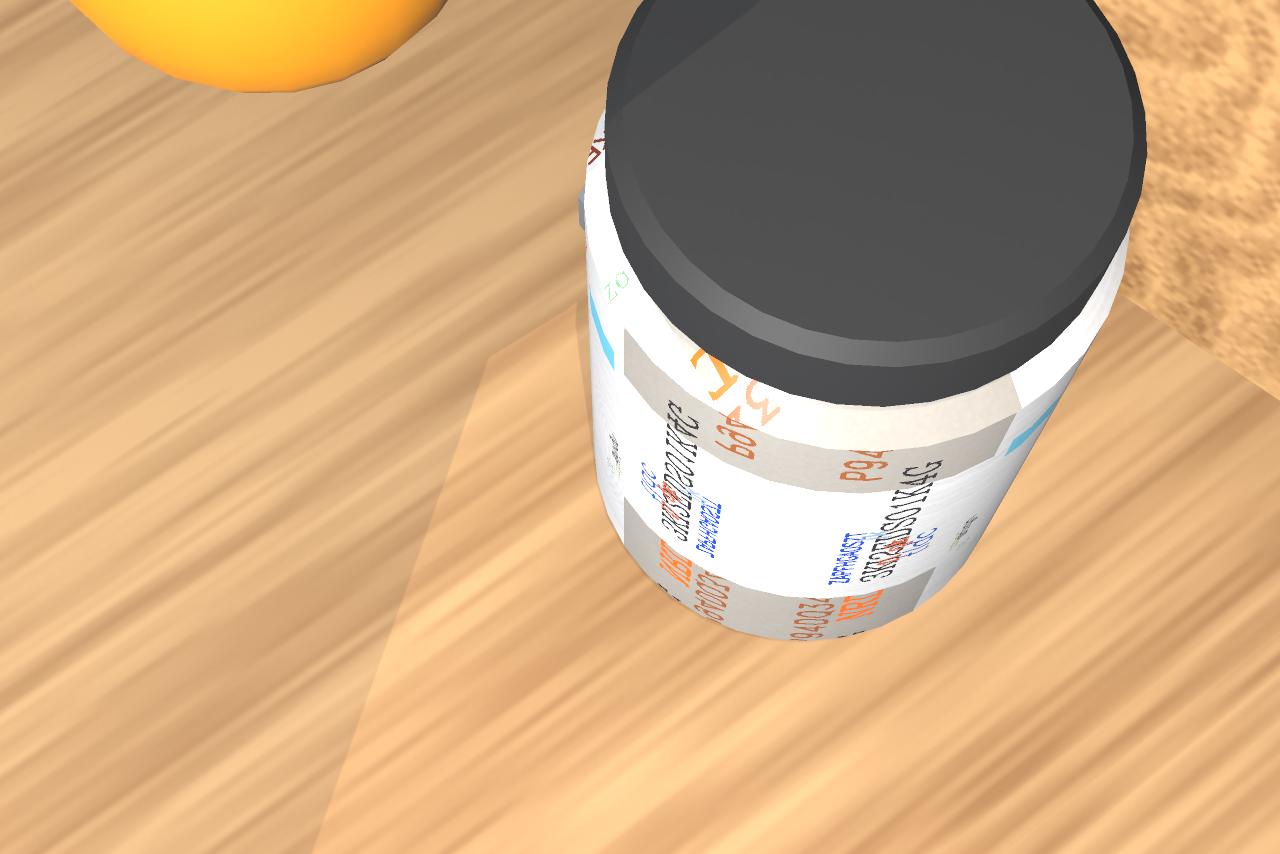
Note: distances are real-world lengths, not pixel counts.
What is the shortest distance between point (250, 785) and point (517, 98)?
0.128 meters

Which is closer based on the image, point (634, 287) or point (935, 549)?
point (634, 287)

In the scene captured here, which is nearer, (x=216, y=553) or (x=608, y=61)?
(x=216, y=553)

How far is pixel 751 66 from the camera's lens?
0.676ft

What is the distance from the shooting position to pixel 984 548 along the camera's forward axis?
0.981ft

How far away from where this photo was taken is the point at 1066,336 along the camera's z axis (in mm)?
213

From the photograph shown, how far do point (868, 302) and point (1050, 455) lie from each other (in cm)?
11.9

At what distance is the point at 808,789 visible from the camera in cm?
28.4

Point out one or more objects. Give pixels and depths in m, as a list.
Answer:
- jar [844, 286]: 0.196 m

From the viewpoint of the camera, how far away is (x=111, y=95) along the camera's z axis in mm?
329

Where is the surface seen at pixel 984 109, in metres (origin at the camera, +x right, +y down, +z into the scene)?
(0.038, -0.035, 0.204)

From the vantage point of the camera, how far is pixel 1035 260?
7.77 inches

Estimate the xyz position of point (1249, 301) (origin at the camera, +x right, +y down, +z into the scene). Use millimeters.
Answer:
(96, -20, 293)

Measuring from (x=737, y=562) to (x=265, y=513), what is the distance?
3.37 inches

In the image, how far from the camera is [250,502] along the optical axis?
0.301 meters

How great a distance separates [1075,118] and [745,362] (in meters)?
0.045

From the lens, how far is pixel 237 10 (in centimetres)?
28.2

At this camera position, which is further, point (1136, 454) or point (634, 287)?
point (1136, 454)
